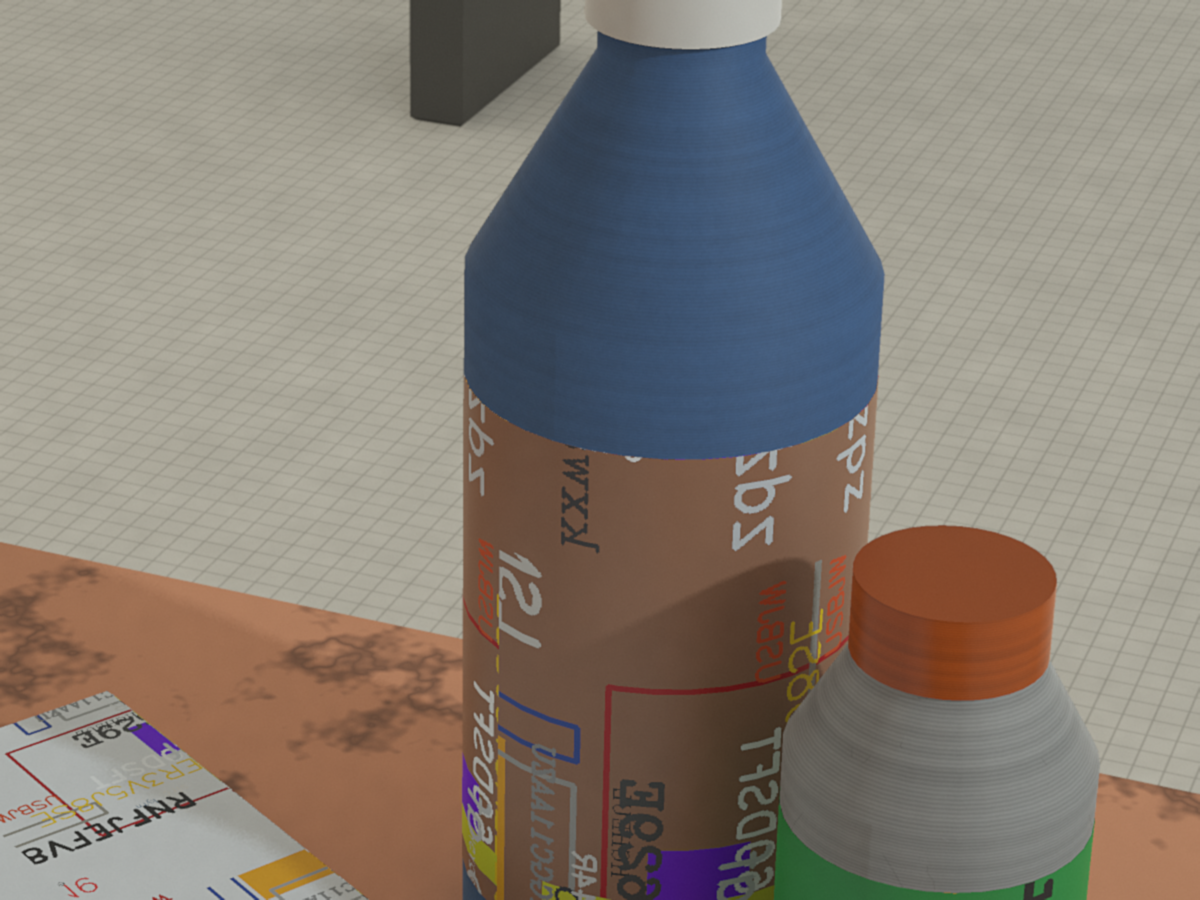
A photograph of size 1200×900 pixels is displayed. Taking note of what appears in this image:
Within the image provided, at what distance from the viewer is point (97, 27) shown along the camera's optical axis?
3218 mm

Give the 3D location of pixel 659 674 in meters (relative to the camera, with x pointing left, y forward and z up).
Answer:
(-0.009, 0.508, -0.035)

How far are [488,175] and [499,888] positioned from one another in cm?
236.3

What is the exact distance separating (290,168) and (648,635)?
2.415 metres

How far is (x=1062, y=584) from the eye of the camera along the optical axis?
7.286 feet

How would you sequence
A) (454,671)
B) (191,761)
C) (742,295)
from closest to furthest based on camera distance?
(742,295) → (191,761) → (454,671)

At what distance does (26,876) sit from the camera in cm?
54.8

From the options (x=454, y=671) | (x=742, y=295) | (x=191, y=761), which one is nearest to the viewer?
(x=742, y=295)

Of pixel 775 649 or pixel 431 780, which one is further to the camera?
pixel 431 780

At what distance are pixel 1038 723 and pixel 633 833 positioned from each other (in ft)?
0.257

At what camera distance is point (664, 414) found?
0.488 meters

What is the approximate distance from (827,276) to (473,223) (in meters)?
2.297

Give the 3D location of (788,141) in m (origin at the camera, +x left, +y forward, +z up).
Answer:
(-0.029, 0.494, 0.047)

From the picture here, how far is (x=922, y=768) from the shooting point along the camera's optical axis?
470 millimetres

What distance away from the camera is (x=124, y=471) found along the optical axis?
2.344 metres

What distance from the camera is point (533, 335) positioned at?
0.491 m

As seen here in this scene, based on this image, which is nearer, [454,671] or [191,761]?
[191,761]

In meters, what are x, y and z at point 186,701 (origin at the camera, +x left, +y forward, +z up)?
(0.081, 0.631, -0.049)

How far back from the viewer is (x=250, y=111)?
3.014m

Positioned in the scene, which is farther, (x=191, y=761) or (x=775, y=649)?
(x=191, y=761)

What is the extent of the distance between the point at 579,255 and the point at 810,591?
0.221 feet

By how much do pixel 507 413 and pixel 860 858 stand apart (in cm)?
8.8

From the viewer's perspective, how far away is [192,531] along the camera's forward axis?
2.264 m
